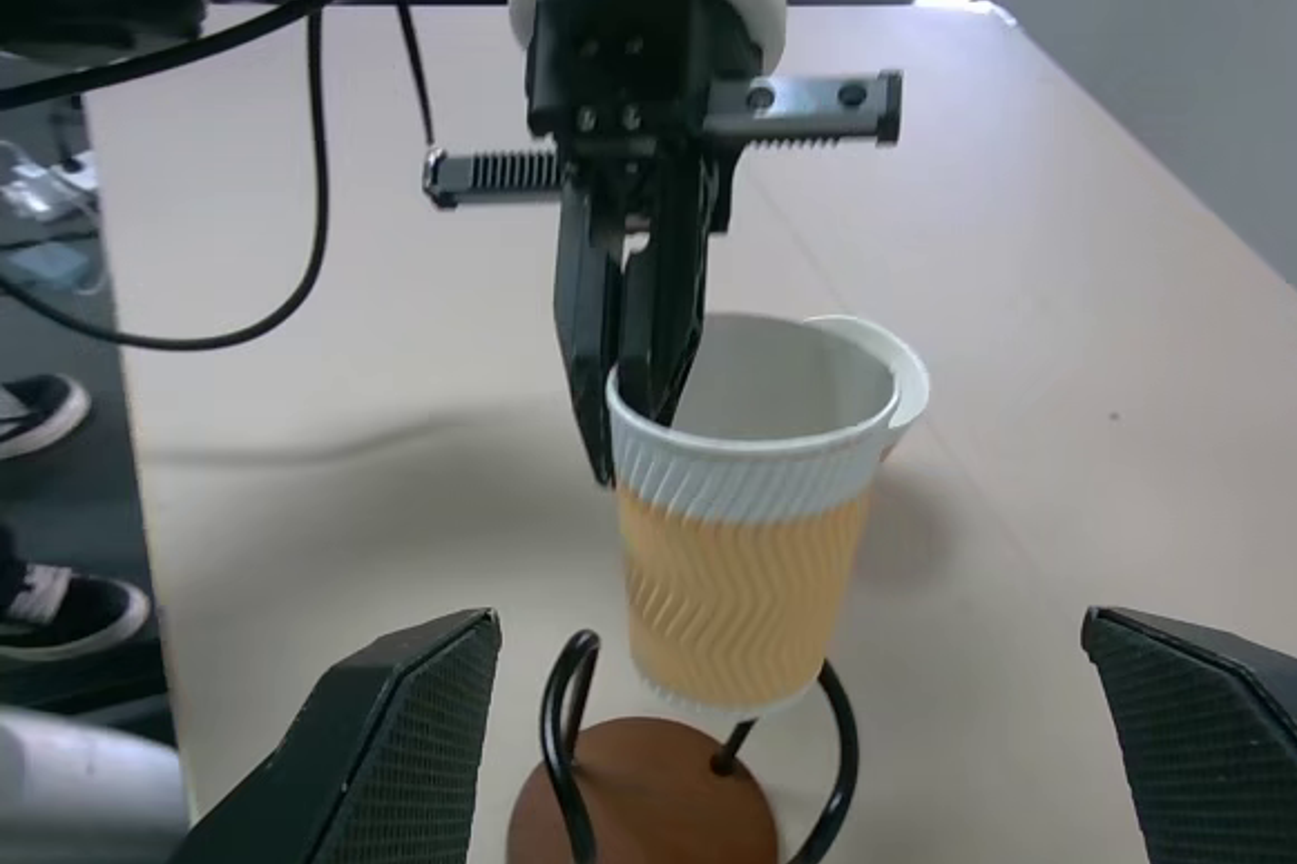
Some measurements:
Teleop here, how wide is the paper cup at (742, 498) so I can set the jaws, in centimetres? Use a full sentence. Side to side, the width of the paper cup at (742, 498) is about 5.7 centimetres.
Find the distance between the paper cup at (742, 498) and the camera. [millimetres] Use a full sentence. In this image, the depth of the paper cup at (742, 498) is roughly 185 millimetres.
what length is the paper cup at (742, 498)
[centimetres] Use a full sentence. Judging from the image, the paper cup at (742, 498) is about 10.4 centimetres long.
